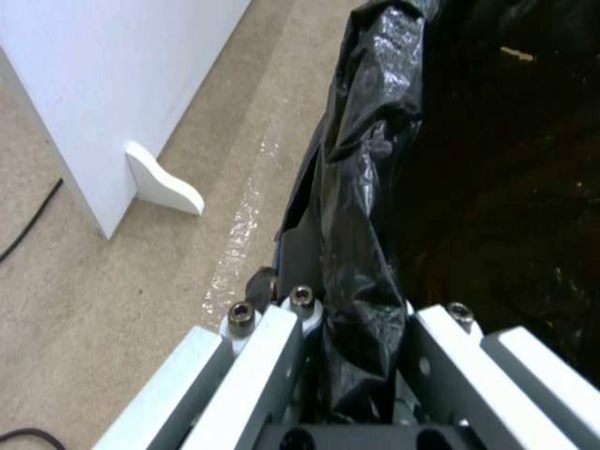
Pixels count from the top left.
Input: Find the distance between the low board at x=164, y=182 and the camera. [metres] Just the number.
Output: 0.602
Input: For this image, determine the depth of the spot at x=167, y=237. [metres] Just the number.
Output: 0.612
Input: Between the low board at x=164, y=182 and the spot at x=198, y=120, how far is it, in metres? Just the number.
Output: 0.218
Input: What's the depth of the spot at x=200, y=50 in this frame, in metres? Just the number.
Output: 0.771
